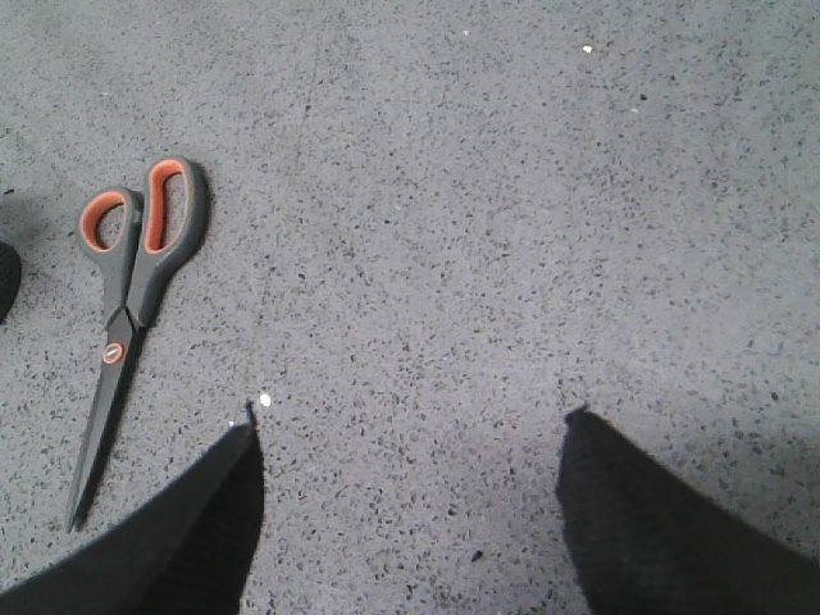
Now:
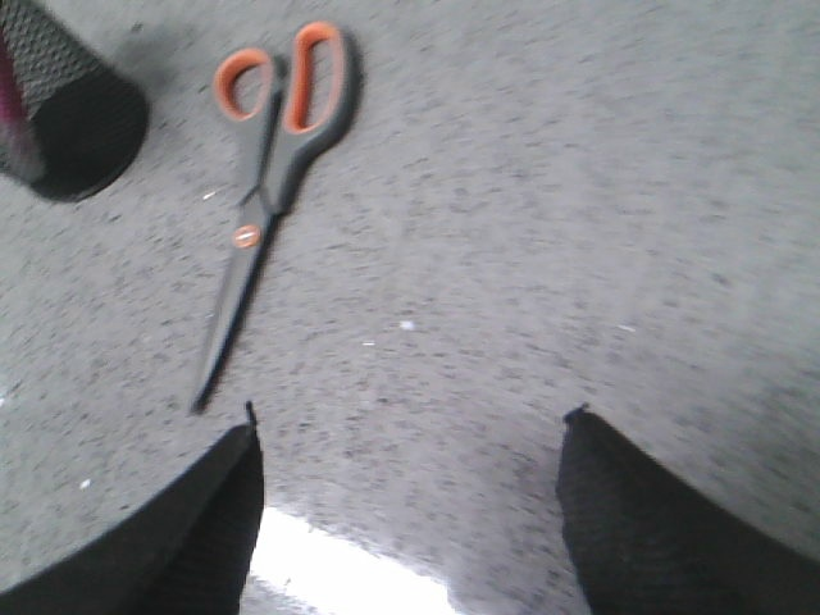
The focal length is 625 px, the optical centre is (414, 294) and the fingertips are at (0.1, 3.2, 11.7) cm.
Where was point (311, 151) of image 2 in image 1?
[170, 266]
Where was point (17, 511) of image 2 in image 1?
out of view
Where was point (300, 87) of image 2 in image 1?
[156, 215]
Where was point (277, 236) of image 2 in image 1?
[144, 347]
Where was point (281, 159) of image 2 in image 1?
[142, 277]
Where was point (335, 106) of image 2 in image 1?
[188, 224]
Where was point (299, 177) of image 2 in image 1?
[161, 292]
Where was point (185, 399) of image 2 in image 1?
[66, 517]
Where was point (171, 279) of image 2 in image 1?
[48, 409]
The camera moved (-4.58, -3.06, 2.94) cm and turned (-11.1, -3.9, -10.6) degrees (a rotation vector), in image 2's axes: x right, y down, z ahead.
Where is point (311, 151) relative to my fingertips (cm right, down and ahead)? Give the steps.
Match in image 1: (170, 266)
Lens distortion: small
Corrected for the turn = (170, 266) rotated by (11.1, 3.9, 10.6) degrees = (231, 103)
Shift in x = 231 - 311 = -80 px
Pixels from centre = 231 - 414 = -183 px
Depth = (focal length * move right - pixels from centre * move ahead) / shift = (625 * (-4.58) - (-183) * 2.94) / (-80) = (-2862.5 - (-538.02)) / (-80) = -2324.48 / (-80) = 29.1 cm
Right of the camera = (x - centre x) * depth / focal length = (311 - 414) * 29.1 / 625 = -4.8 cm
Down from the camera = (y - centre y) * depth / focal length = (151 - 294) * 29.1 / 625 = -6.7 cm
From the fingertips = (right, down, depth) - fingertips = (-4.8, -6.7, 29.1) - (0.1, 3.2, 11.7) = (-4.9, -9.9, 17.4) cm
Between the fingers? no
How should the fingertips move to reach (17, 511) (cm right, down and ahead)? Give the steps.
Match in image 1: out of view, so can't triangulate
Depth ≈ 27.3 cm
Right of the camera ≈ -17.2 cm
Down from the camera ≈ 9.4 cm
From the fingertips = (right, down, depth) - fingertips = (-17.2, 9.4, 27.3) - (0.1, 3.2, 11.7) = (-17.3, 6.2, 15.6) cm
Between the fingers? no
